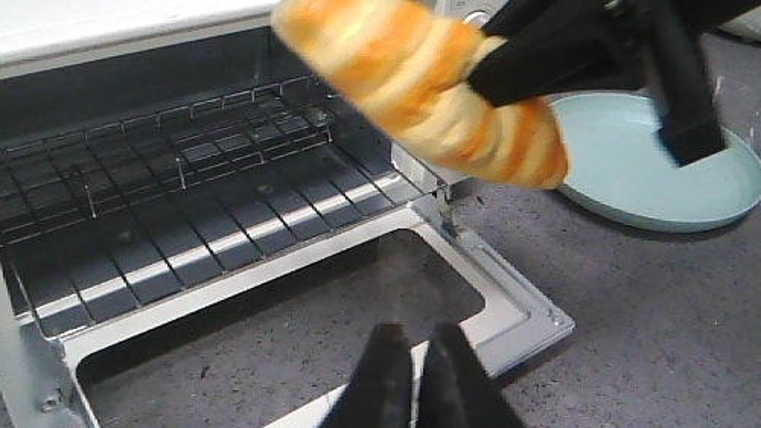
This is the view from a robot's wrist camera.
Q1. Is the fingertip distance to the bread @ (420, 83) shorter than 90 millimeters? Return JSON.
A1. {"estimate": false}

